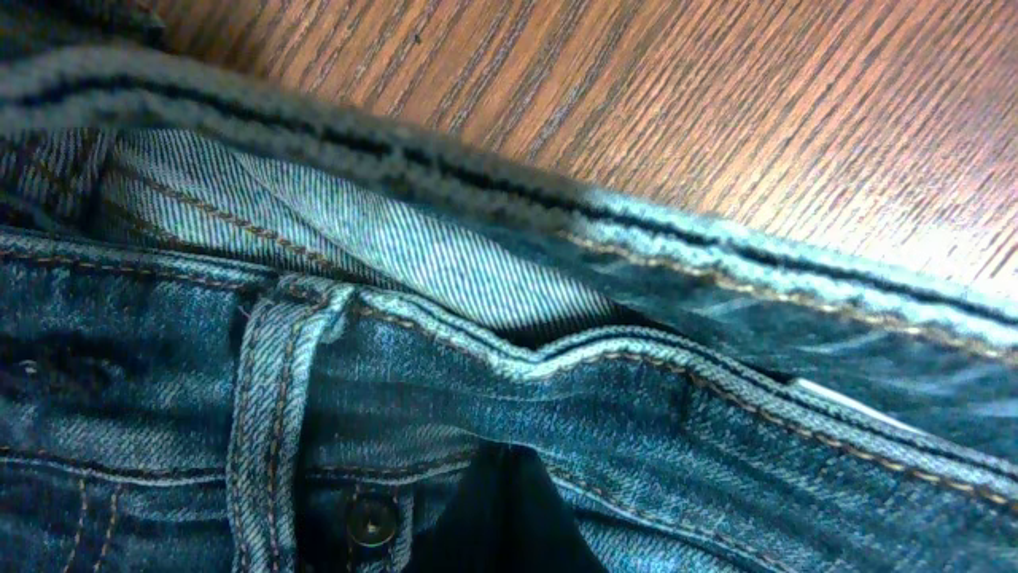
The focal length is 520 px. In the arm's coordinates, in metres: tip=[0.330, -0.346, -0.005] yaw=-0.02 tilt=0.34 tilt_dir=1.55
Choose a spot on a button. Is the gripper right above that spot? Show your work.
Button: pixel (373, 519)
Going straight down, the gripper lands at: (503, 462)
Gap right in the picture ~ -0.026 m
Gap up in the picture ~ -0.013 m
Picture right, in the arm's axes = (cos(yaw), sin(yaw)) = (cos(-0.02), sin(-0.02)) = (1.000, -0.020)
Picture up, in the arm's axes = (-sin(yaw), cos(yaw)) = (0.020, 1.000)
Move = gap right * picture right + gap up * picture up = -0.026 * (1.000, -0.020) + (-0.013) * (0.020, 1.000) = (-0.026, -0.012) m
New position = tip + move = (0.330, -0.346) + (-0.026, -0.012) = (0.304, -0.358) m
Length of the move = sqrt((-0.026)**2 + (-0.012)**2) = 0.029 m
Lined up (within 0.02 m)? 0.029 >= 0.02, so no
